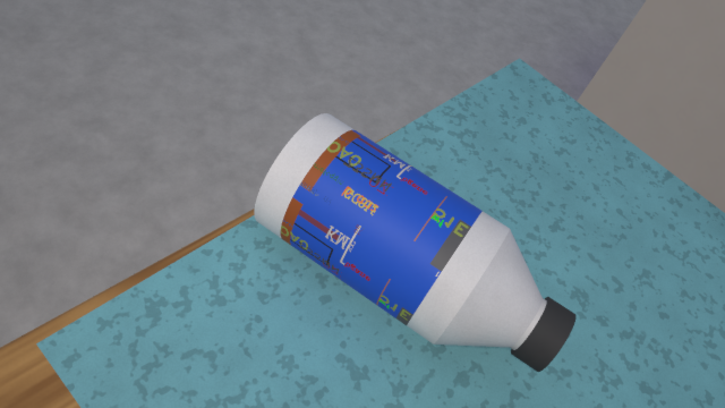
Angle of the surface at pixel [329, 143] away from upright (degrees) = 87°
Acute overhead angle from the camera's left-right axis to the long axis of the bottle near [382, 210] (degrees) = 33°
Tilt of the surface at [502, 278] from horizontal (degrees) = 36°
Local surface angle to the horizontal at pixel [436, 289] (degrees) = 54°
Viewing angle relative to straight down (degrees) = 40°
